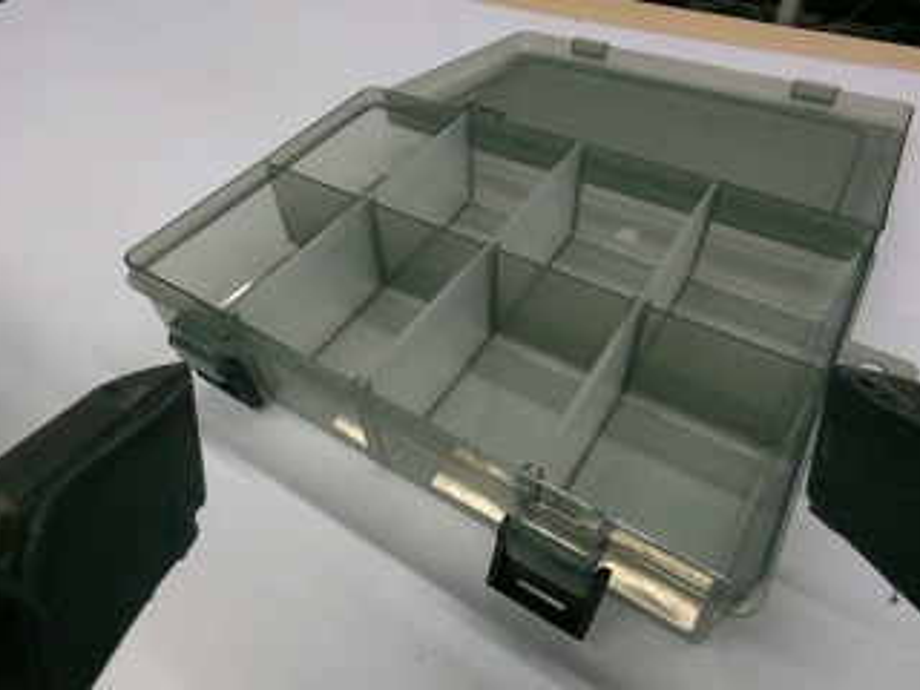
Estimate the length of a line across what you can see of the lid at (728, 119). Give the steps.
Actual size ≈ 22.0 cm
Endpoints: (484, 49), (895, 168)
Size in the image = √((895 - 484)² + (168 - 49)²) = 428 px
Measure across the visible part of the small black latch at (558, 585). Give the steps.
Actual size ≈ 2.6 cm
Endpoints: (496, 551), (597, 606)
Size in the image = √((597 - 496)² + (606 - 551)²) = 115 px
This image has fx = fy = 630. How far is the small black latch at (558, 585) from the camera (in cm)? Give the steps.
Depth = focal length · actual size / size in the image = 630 · 2.6 / 115 = 14.2 cm
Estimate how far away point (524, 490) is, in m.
0.138
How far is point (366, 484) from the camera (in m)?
0.186
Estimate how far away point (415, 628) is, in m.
0.159
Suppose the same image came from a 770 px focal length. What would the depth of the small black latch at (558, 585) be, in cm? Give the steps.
Depth = focal length · actual size / size in the image = 770 · 2.6 / 115 = 17.4 cm
